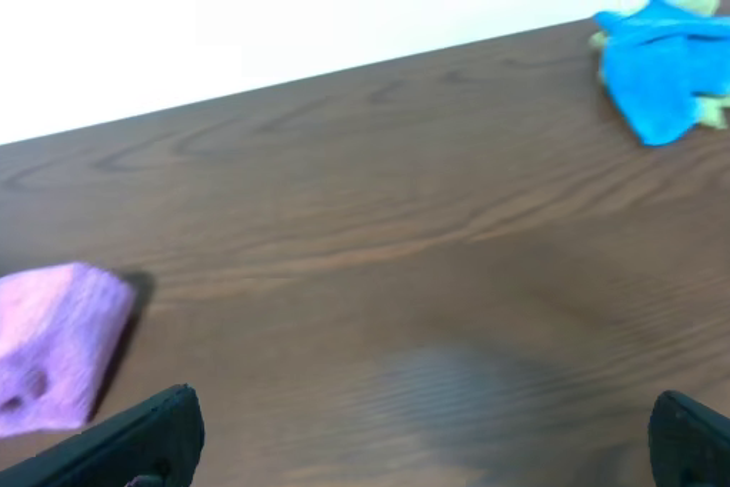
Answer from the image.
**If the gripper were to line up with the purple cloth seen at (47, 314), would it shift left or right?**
left

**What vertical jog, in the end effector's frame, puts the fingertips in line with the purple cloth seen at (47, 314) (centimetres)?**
10.7 down

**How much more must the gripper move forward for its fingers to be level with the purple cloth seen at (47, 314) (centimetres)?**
21.2

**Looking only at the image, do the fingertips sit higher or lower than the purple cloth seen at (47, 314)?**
lower

